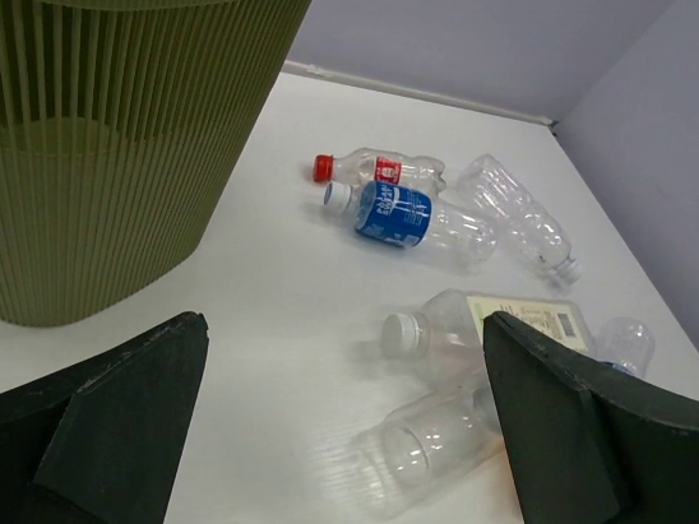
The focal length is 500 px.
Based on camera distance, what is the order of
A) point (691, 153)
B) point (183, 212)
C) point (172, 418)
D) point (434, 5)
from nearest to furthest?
point (172, 418) → point (183, 212) → point (434, 5) → point (691, 153)

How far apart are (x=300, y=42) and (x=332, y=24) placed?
0.172ft

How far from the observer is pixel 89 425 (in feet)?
0.289

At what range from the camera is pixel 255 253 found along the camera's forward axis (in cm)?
50.0

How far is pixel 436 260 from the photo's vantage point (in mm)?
602

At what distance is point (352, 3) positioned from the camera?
0.689 m

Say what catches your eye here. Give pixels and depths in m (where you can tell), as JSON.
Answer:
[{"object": "clear bottle", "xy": [431, 448]}, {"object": "white-capped bottle", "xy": [444, 329], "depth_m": 0.450}, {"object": "blue-labelled bottle", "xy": [406, 219], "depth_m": 0.543}, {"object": "red-capped bottle", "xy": [380, 167], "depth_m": 0.577}, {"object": "bin wall", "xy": [93, 142], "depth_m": 0.241}]

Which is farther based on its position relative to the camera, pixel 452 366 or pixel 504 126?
pixel 504 126

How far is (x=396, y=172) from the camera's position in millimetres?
580

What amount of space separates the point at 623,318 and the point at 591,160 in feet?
1.276

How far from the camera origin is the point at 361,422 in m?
0.441

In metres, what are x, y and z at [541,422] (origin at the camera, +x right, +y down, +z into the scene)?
(0.040, 0.033, 0.101)

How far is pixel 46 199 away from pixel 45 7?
10.9cm

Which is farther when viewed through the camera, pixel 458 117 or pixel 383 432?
pixel 458 117

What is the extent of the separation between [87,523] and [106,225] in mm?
247

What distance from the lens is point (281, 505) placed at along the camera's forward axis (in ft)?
1.231

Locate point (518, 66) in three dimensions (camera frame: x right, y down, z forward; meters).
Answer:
(0.297, -0.343, 0.866)

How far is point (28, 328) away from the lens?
37.3 cm
